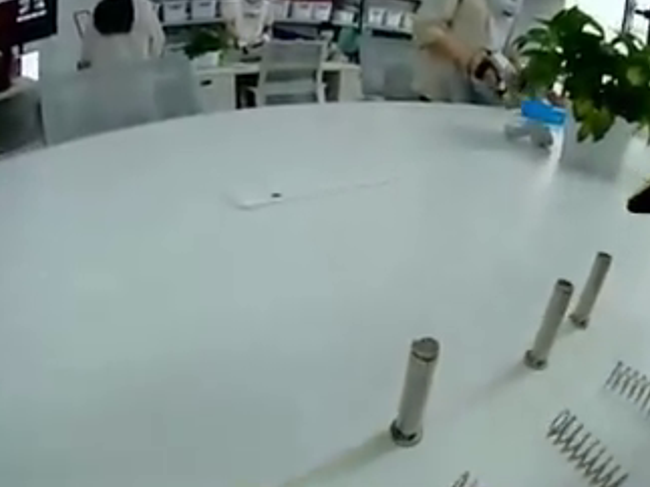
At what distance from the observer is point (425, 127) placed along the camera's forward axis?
0.901 m

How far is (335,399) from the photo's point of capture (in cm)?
21.1

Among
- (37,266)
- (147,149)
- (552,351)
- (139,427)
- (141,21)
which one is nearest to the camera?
(139,427)

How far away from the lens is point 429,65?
4.935 feet

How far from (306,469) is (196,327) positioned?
0.127 meters

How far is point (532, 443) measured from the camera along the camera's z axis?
0.180m

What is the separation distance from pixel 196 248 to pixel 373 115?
2.385 feet

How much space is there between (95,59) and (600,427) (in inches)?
99.81

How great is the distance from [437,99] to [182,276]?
1.449 metres

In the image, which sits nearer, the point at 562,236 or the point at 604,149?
the point at 562,236

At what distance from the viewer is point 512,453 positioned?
175mm

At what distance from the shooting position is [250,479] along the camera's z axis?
6.55 inches

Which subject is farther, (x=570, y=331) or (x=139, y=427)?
(x=570, y=331)

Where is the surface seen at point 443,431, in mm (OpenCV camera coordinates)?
(58, 93, 191)

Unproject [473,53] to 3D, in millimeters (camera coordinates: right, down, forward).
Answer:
(504, -700, 1357)

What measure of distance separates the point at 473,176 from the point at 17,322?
57.6 cm

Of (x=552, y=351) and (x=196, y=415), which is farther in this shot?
(x=552, y=351)

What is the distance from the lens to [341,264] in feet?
1.113

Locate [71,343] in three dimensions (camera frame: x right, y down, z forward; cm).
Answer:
(-17.2, 5.9, 24.4)

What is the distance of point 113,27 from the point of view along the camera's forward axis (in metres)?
1.884

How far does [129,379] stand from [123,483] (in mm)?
71

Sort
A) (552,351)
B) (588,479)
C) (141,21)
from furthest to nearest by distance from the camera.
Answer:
(141,21) → (552,351) → (588,479)

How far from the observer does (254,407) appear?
20.6 cm
